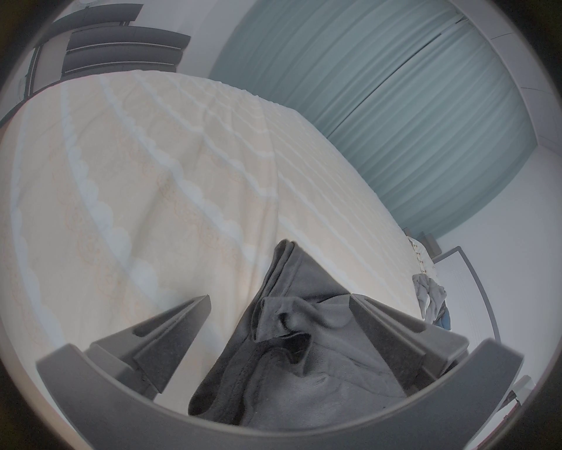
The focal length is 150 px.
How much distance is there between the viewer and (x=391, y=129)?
3.311 feet

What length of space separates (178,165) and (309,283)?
0.173 m

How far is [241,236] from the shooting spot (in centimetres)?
13.8

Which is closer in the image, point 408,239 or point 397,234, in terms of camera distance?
point 397,234

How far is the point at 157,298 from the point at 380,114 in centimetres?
164.8

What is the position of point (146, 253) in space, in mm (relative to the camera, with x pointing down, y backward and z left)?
(19, -80, 89)

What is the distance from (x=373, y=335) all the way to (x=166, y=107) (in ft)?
1.099

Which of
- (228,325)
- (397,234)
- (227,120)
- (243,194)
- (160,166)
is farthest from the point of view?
(397,234)

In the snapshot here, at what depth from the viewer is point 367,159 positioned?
4.046 ft

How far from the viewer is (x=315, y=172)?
367 mm

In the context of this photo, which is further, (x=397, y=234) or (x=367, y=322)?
(x=397, y=234)

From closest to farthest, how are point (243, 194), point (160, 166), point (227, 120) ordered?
point (160, 166) → point (243, 194) → point (227, 120)

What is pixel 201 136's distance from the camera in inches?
6.77

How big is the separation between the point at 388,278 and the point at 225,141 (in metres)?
0.455

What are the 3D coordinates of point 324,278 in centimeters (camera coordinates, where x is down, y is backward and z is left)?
(5.4, -14.8, -4.4)

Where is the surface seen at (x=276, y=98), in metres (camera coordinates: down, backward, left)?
(-1.241, -1.218, 0.039)

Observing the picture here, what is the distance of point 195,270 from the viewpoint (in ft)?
0.323

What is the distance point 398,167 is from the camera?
115.0cm

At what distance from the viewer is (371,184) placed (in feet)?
4.374

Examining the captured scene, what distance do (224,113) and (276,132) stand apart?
0.507 ft

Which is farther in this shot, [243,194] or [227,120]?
[227,120]

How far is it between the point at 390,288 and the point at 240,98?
0.673 meters

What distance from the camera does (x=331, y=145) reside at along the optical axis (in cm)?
102.2
